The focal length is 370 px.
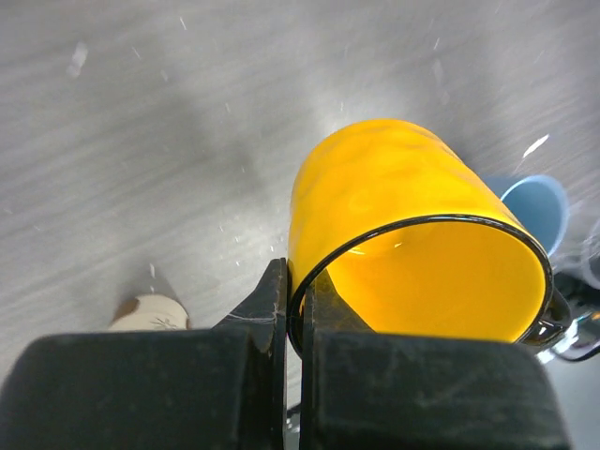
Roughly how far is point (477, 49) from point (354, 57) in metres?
0.131

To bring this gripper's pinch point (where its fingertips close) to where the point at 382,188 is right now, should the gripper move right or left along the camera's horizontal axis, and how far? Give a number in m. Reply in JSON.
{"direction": "right", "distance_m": 0.027}

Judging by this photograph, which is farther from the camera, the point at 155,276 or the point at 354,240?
the point at 155,276

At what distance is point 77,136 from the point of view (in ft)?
0.919

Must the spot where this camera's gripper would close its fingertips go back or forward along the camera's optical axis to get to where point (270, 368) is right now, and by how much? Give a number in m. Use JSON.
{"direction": "back", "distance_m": 0.103}

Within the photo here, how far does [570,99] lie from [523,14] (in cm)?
11.1

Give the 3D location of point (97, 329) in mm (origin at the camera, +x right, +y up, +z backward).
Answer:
(-176, -90, -317)

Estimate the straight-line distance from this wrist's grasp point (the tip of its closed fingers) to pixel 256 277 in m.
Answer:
0.202

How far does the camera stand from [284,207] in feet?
1.108

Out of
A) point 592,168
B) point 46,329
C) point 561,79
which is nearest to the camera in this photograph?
point 46,329

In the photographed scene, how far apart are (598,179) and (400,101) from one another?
0.286m

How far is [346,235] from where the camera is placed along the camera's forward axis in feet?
0.341

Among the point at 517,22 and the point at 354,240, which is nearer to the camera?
the point at 354,240

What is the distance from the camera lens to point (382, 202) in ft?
0.351

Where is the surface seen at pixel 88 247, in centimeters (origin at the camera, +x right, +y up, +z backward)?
(-17.4, -1.7, -30.0)

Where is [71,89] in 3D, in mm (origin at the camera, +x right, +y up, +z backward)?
(-172, 103, -272)

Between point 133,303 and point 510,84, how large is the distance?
1.373 ft

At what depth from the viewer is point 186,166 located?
30.6 centimetres

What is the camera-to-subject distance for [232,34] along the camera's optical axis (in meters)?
0.293

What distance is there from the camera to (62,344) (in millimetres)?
33

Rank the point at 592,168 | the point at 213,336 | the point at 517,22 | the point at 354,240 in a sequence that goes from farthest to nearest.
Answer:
the point at 592,168 → the point at 517,22 → the point at 354,240 → the point at 213,336

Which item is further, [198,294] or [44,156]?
[198,294]

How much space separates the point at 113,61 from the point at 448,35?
29.5cm

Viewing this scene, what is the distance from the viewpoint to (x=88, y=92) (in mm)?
276

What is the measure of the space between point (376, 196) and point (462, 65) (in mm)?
317

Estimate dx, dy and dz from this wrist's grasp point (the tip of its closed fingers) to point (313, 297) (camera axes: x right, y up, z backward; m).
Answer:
(0.006, -0.003, 0.047)

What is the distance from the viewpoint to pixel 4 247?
284mm
